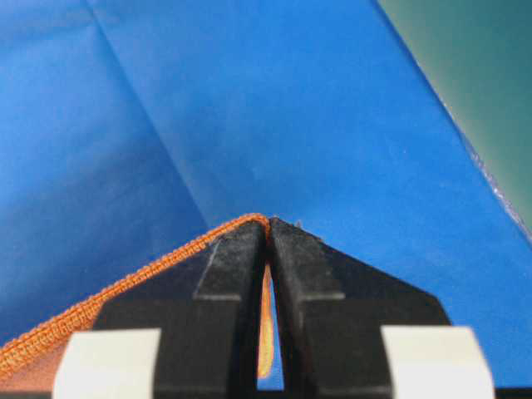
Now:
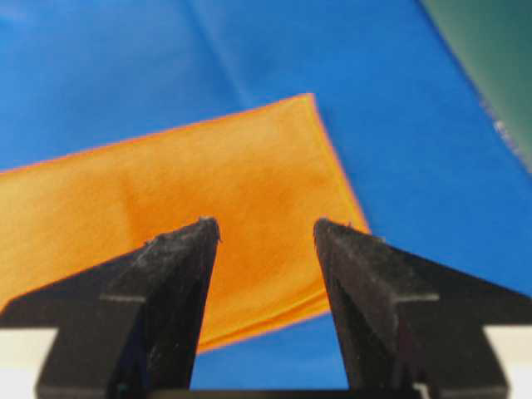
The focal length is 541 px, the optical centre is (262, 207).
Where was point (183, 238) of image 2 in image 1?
on the gripper
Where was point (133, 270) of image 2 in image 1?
on the gripper
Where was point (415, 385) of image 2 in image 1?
on the gripper
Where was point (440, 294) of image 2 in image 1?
on the gripper
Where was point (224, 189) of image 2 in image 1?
hidden
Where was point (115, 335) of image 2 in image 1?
on the gripper
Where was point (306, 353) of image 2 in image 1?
out of view
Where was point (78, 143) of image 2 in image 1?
out of view
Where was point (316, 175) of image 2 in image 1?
hidden
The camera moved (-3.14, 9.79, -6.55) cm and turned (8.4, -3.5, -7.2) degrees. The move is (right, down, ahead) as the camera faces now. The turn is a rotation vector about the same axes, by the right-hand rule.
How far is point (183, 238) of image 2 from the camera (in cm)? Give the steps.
Match in image 1: it moves with the camera, so can't triangulate
Estimated depth ≈ 13.4 cm
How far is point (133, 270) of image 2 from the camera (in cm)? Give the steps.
Match in image 1: it moves with the camera, so can't triangulate
Estimated depth ≈ 11.1 cm
